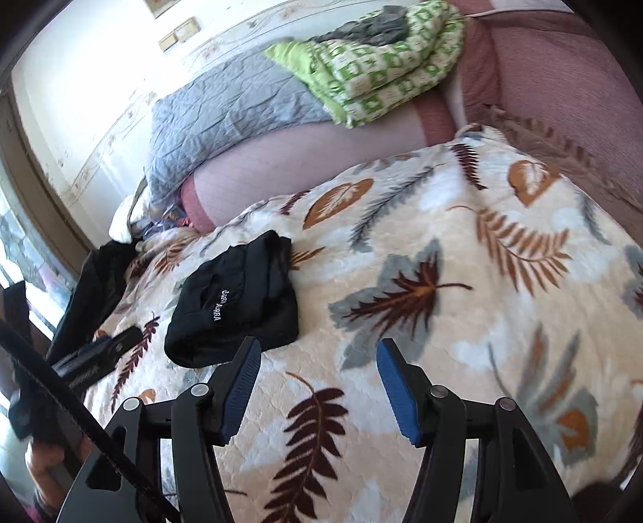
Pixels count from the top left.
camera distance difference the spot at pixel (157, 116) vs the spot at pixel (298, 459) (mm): 400
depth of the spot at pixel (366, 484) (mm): 134
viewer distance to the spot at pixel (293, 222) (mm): 447
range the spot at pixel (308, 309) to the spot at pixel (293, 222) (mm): 212
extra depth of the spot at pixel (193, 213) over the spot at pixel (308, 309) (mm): 373
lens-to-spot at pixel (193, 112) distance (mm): 514
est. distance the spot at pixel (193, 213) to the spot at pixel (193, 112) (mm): 311
